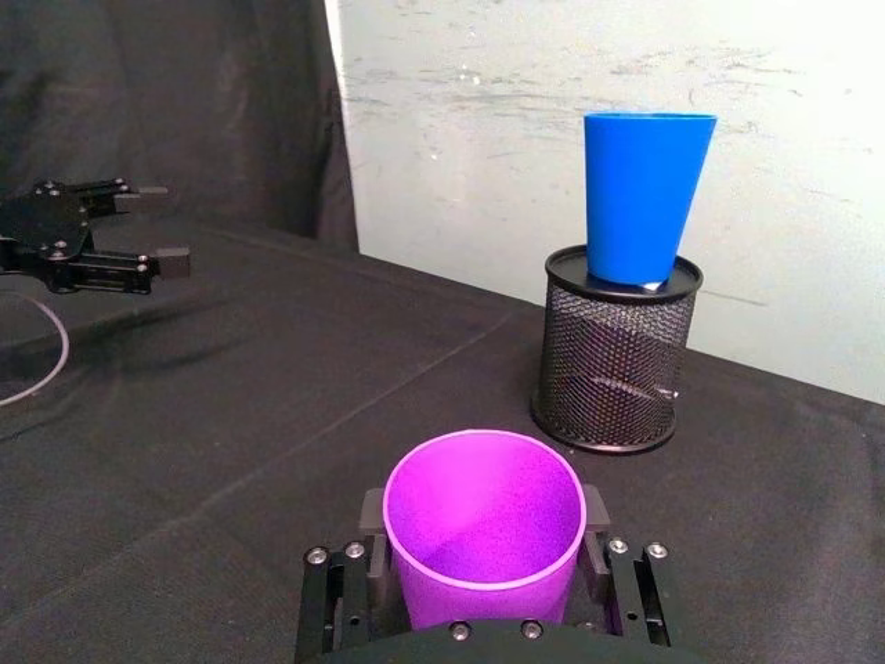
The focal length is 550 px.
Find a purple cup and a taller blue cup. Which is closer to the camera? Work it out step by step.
Purple cup: pixel (484, 505), depth: about 17.2 cm
Taller blue cup: pixel (643, 158), depth: about 25.2 cm
Compare the depths: 17.2 < 25.2
Closer: purple cup
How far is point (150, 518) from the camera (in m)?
0.266
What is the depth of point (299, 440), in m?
0.323
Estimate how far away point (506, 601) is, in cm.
12.6
